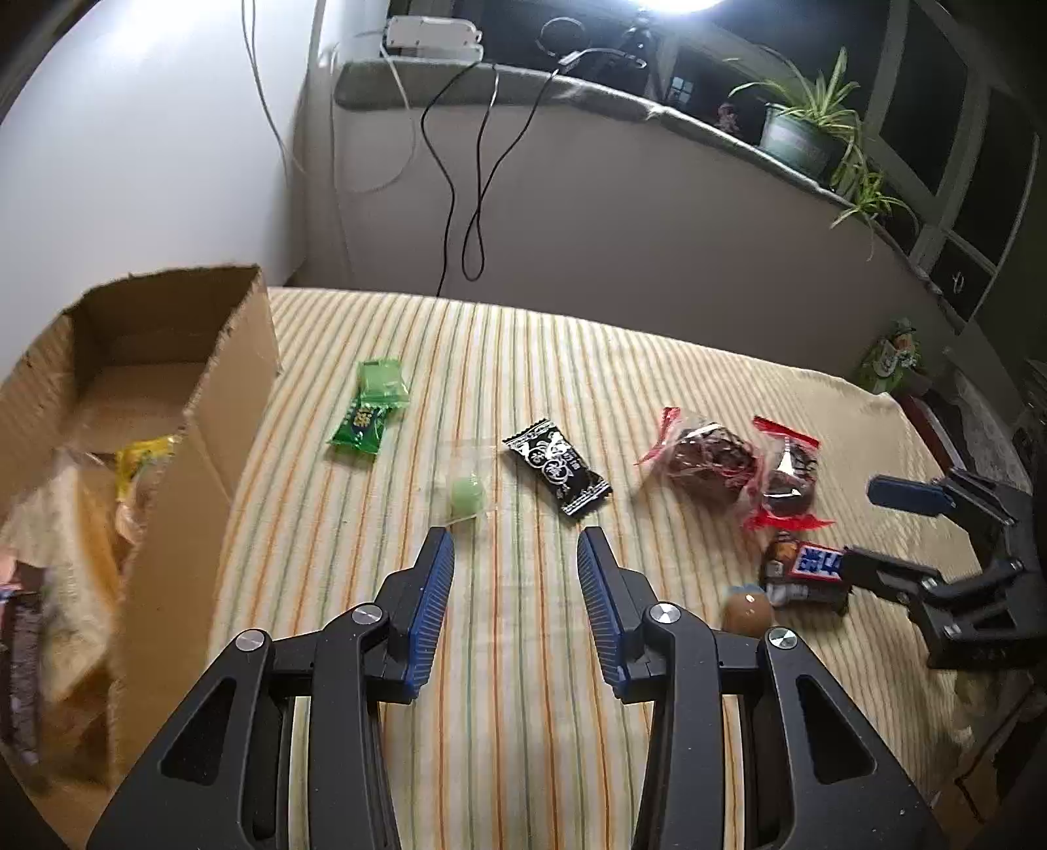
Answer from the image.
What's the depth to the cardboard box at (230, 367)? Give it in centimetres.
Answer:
12.7 centimetres
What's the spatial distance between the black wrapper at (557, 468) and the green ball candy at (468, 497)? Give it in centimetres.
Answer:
4.1 centimetres
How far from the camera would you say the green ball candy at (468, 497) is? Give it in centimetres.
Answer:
16.9 centimetres
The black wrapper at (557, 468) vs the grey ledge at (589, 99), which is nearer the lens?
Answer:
The black wrapper
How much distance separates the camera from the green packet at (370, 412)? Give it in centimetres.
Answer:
18.3 centimetres
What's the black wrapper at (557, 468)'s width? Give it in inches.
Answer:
0.9 inches
